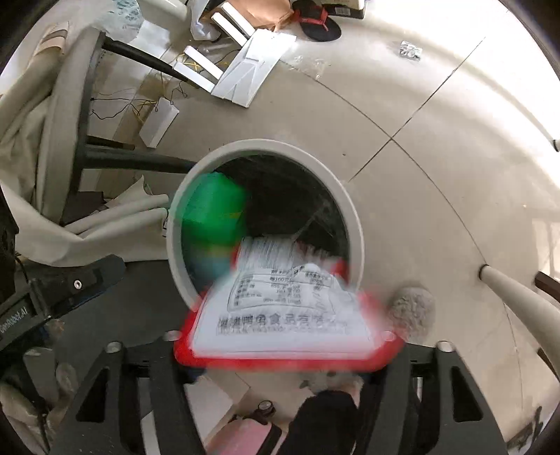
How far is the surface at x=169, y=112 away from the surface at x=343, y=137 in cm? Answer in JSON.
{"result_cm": 52.5}

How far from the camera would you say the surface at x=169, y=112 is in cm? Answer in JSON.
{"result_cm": 53.0}

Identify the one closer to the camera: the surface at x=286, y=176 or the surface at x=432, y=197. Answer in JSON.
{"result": "surface at x=286, y=176"}

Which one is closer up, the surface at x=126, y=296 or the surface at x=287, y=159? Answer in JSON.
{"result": "surface at x=287, y=159"}

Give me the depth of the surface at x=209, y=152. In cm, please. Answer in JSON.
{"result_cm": 52.5}

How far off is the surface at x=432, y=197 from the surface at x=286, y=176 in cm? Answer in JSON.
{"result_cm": 34.0}

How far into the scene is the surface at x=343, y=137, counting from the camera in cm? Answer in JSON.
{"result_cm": 41.2}

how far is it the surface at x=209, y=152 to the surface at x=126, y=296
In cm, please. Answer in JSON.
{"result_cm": 42.0}

